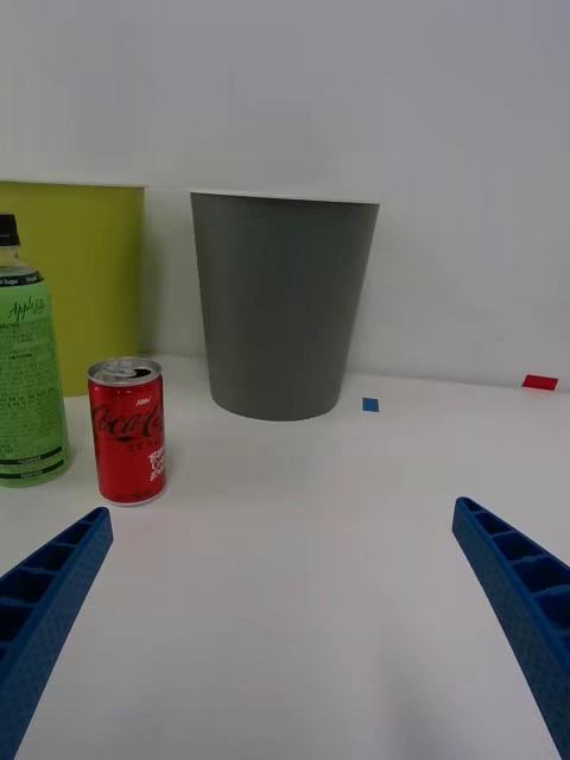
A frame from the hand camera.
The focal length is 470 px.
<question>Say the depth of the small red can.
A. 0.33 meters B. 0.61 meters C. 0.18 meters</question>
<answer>A</answer>
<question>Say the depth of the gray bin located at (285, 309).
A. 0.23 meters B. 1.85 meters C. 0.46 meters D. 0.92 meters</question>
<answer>C</answer>
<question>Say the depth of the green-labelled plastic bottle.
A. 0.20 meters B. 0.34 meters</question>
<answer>B</answer>
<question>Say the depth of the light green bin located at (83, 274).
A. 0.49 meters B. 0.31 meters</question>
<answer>A</answer>
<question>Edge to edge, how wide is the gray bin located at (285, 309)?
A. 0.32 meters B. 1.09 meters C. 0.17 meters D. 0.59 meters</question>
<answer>C</answer>
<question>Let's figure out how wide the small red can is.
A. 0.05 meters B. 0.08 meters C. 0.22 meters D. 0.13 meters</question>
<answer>A</answer>
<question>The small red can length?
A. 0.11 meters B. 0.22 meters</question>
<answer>A</answer>
